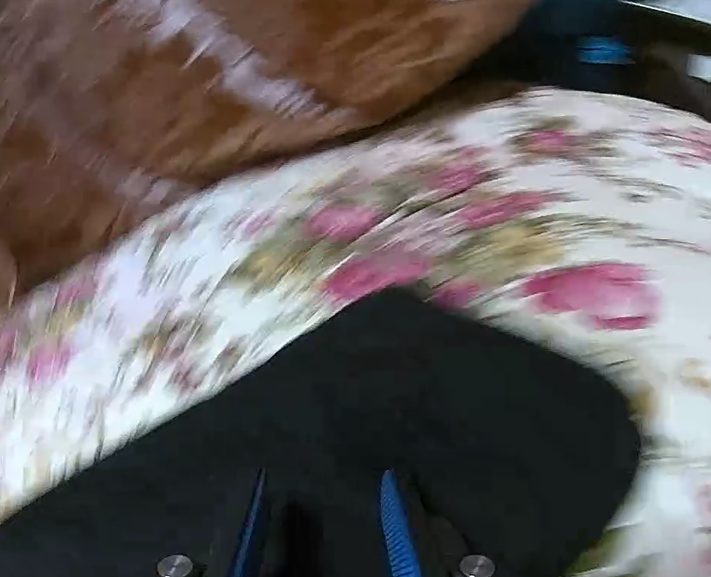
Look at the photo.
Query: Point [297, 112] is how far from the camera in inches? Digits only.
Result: 19.2
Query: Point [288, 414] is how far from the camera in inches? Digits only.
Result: 6.6
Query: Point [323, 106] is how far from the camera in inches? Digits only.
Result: 19.3
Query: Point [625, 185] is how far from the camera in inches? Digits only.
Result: 11.3
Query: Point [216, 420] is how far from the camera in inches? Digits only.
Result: 6.9
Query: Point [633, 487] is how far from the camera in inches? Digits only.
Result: 4.7
